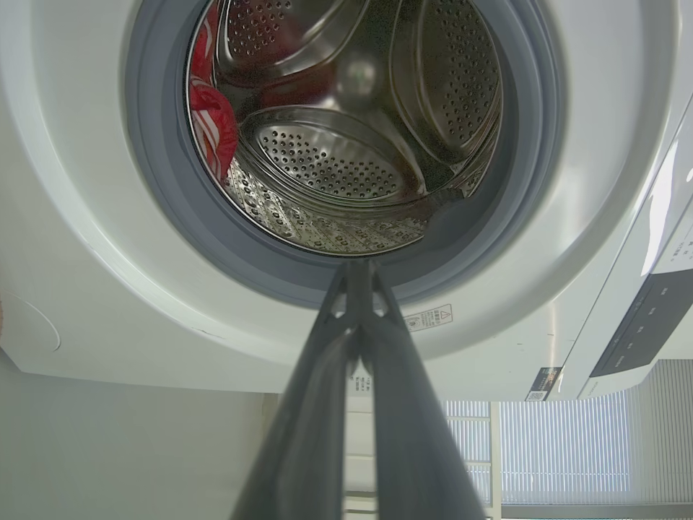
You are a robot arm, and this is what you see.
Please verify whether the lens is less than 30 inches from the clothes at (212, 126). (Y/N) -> Y
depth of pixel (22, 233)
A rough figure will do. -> 34 centimeters
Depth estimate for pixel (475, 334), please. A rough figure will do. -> 37 centimeters
